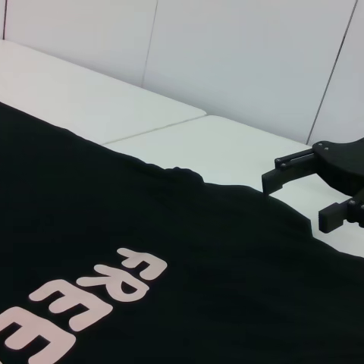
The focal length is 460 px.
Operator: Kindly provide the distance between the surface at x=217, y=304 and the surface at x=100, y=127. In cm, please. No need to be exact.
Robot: About 41 cm, straight-line.
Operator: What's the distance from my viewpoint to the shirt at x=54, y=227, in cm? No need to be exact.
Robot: 40 cm, roughly.
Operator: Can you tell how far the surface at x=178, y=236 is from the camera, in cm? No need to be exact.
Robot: 43 cm from the camera.
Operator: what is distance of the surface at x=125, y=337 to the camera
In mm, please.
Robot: Estimated at 299 mm.
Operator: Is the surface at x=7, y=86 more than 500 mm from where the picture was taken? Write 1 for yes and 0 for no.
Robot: 1
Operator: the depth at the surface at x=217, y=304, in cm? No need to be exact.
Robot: I'd estimate 35 cm.
